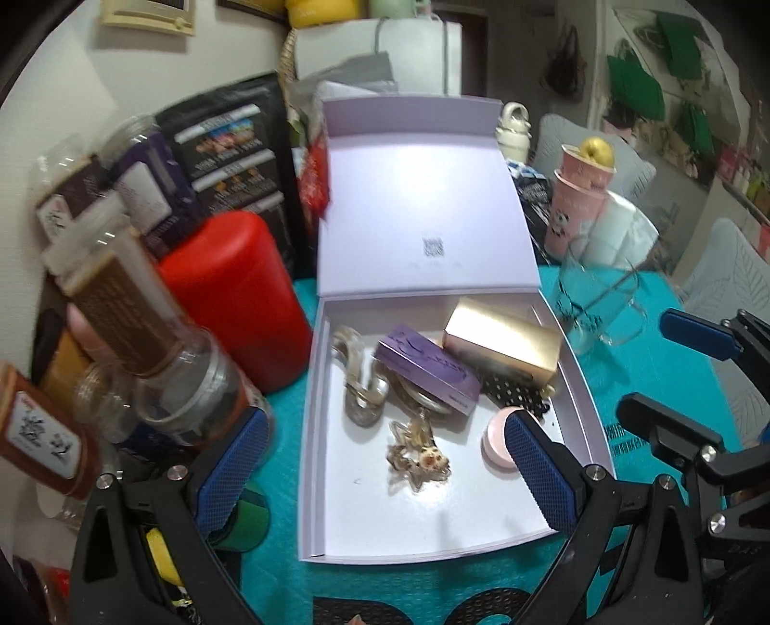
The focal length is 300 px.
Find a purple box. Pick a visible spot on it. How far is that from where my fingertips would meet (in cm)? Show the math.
Where the fingertips would meet: pixel (382, 402), depth ~ 13.1 cm
Purple box: pixel (404, 350), depth ~ 23.0 cm
Forward = object depth - fingertip depth = 23.0 - 13.1 = 9.9 cm
Right of the fingertips ~ 1.7 cm
Down from the fingertips ~ -1.5 cm
Distance = sqrt(forward**2 + right**2 + down**2) = sqrt(9.9**2 + 1.7**2 + (-1.5)**2) = 10.2 cm
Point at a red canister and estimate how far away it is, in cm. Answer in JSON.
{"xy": [228, 276], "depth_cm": 18.0}
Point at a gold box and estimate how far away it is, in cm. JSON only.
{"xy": [509, 345], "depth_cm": 22.4}
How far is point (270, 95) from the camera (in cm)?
21.4
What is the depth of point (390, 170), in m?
0.301
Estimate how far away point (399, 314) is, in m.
0.289
